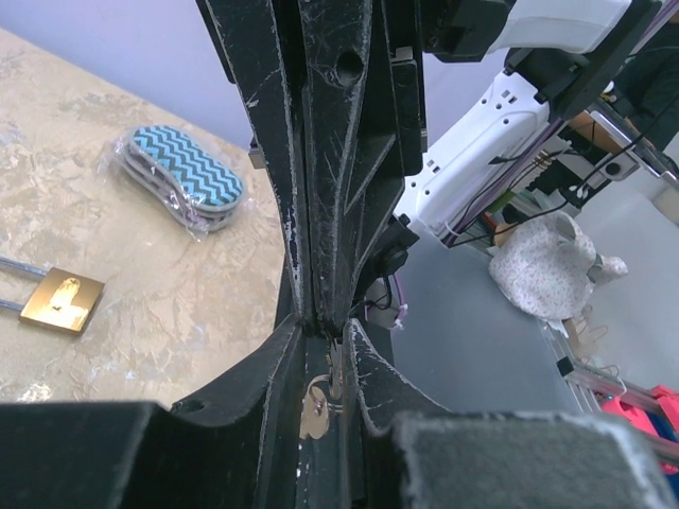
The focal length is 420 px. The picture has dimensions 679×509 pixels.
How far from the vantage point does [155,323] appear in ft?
1.309

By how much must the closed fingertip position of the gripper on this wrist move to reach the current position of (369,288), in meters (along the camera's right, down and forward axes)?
(0.040, 0.018, 0.419)

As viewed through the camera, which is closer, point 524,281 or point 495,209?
point 524,281

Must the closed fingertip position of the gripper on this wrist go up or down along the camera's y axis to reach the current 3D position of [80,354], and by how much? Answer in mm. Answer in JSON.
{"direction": "down", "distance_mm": 57}

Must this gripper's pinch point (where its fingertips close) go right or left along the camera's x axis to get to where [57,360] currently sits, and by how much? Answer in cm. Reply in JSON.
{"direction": "left", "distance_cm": 22.6}

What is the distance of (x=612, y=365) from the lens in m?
2.430

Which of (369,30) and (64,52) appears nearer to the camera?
(369,30)

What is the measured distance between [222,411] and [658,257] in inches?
122.60

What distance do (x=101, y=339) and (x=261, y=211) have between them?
0.301 m

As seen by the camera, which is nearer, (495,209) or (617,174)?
(617,174)

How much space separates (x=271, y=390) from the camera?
8.3cm

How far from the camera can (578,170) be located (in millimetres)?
785

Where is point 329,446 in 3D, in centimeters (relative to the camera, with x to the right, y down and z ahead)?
(-1.7, 18.7, 40.6)

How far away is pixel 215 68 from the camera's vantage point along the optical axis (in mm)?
661

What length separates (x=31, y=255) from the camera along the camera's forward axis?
37.9cm

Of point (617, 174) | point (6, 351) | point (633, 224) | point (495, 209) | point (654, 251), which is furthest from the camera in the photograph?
point (633, 224)

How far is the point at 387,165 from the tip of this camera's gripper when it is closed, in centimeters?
7.0

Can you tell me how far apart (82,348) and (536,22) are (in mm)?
444

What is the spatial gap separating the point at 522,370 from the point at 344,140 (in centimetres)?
67.6

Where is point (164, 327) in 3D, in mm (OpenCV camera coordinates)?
(-177, 68, 403)

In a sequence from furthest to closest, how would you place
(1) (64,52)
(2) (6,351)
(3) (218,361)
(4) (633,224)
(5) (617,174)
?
(4) (633,224)
(5) (617,174)
(1) (64,52)
(3) (218,361)
(2) (6,351)

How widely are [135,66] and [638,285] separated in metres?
2.895

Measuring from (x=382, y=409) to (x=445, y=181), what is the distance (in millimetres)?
409

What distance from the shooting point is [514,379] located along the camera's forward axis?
2.153 ft

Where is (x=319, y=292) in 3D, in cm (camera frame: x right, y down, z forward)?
(-0.8, 1.0, 12.6)

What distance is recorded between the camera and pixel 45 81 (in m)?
0.548

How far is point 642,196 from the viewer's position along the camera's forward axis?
2.778 meters
